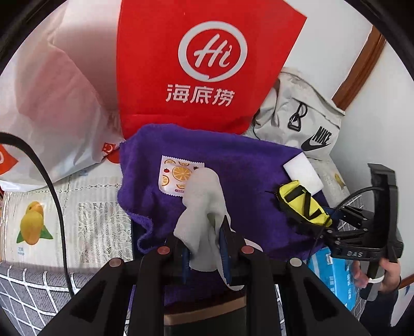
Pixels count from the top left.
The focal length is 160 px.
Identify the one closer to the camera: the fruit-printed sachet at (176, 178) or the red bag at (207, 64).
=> The red bag is in front.
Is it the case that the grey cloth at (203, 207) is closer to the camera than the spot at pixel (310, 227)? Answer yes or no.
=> Yes
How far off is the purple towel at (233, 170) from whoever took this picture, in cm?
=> Somewhere near 25.2 cm.
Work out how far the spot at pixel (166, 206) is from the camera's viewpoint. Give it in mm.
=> The depth is 187 mm.
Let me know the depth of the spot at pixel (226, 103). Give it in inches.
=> The spot at pixel (226, 103) sits about 8.5 in away.
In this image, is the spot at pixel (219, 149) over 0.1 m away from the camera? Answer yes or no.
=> Yes
